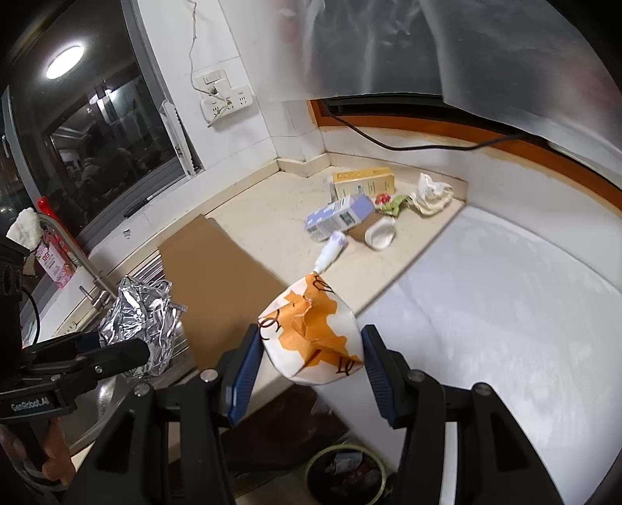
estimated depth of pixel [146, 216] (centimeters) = 54.8
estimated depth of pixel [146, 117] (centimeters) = 49.9
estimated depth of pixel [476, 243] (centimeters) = 29.8
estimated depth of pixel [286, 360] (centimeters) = 10.3
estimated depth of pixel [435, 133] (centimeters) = 33.0
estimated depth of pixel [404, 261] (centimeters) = 31.4
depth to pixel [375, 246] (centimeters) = 33.7
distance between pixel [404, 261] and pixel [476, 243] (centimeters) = 12.6
